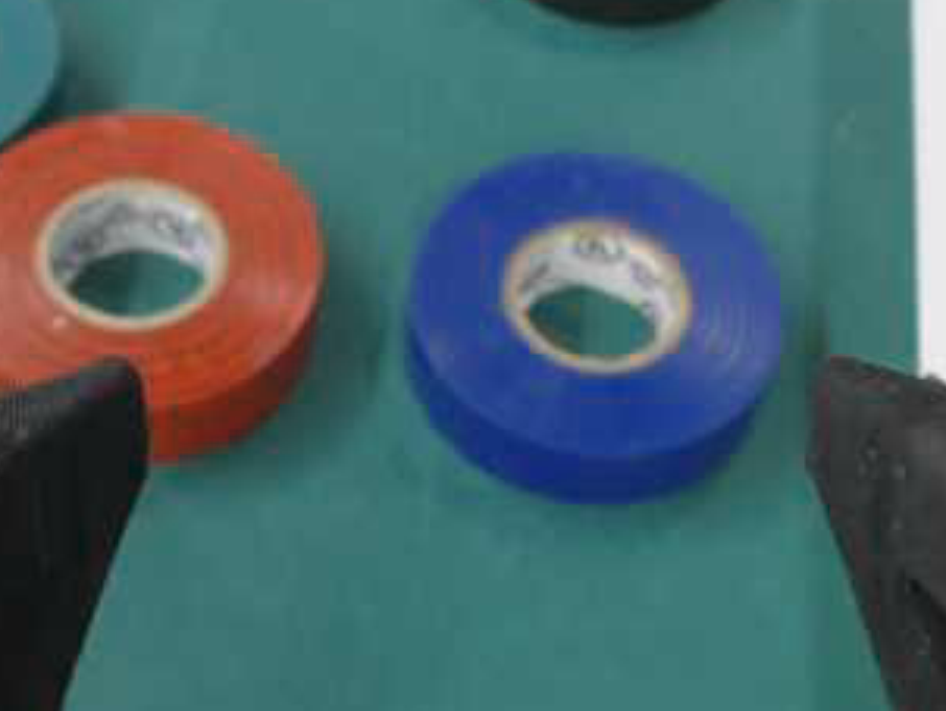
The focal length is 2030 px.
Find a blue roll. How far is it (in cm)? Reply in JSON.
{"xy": [568, 427], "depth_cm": 37.6}
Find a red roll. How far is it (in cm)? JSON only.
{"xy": [129, 180], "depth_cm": 40.1}
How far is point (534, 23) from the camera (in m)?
0.462
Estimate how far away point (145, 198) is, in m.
0.401
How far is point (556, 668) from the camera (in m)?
0.365
